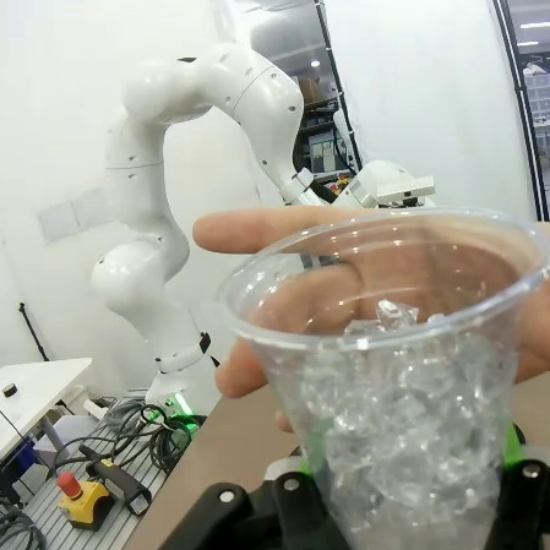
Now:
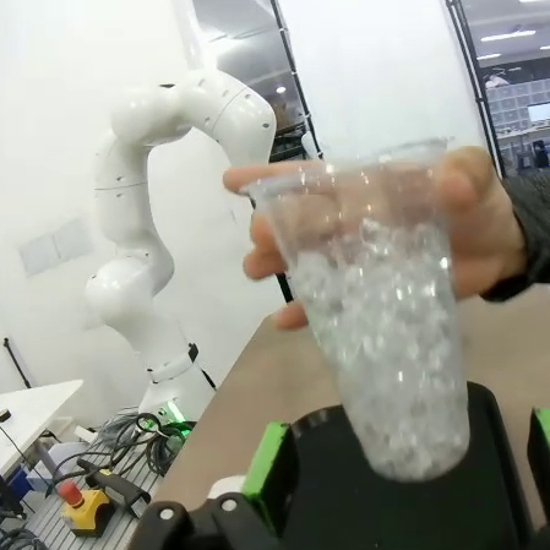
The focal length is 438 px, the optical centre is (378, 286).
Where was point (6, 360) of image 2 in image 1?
[21, 325]
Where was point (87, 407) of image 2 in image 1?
[98, 377]
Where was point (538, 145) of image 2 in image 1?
out of view
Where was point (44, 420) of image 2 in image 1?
[49, 400]
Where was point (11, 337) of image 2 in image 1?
[27, 303]
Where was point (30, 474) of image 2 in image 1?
[36, 445]
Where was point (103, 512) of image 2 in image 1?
[102, 505]
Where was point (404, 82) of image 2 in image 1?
[442, 65]
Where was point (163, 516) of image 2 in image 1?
on the gripper
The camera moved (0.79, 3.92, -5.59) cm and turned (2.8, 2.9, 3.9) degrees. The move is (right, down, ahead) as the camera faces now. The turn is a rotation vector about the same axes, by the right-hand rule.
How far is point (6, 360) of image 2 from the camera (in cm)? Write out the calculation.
Same point in image 1: (21, 325)
Lens distortion: too large to triangulate
Depth by eye ~ 201.7 cm
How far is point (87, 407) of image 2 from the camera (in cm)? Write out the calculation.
Same point in image 1: (98, 377)
Lens distortion: too large to triangulate
Depth by eye ~ 214.0 cm
